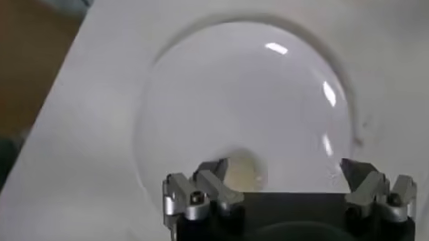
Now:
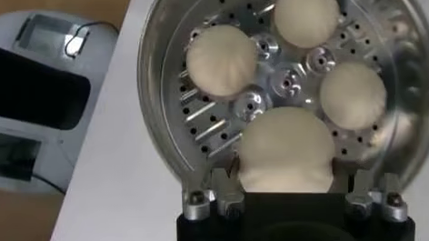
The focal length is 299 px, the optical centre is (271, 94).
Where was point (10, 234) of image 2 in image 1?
[43, 52]
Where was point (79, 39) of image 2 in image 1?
out of view
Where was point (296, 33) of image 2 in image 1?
out of view
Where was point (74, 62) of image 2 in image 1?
out of view
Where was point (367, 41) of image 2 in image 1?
out of view
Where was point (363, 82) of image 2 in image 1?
out of view
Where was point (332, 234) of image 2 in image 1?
on the gripper
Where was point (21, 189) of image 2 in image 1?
[59, 0]
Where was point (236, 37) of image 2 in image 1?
out of view
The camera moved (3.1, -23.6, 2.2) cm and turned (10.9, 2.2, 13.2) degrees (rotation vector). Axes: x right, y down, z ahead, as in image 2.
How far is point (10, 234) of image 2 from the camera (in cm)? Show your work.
In image 1: (43, 52)
Lens distortion: small
Without the rotation = (43, 52) rotated by (-10.9, -2.2, -13.2) degrees = (25, 165)
Disparity in y = 165 − 234 = -69 px
Pixels from centre = 165 − 94 = 71 px
Depth = (focal length × move down − pixels from centre × move ahead) ÷ disparity = (299 × (-23.6) − 71 × 2.2) ÷ (-69) = (-7056.4 − 156.2) ÷ (-69) = -7212.6 ÷ (-69) = 104.5 cm
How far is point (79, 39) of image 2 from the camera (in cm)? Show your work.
In image 1: out of view, so can't triangulate
Estimated depth ≈ 99.4 cm
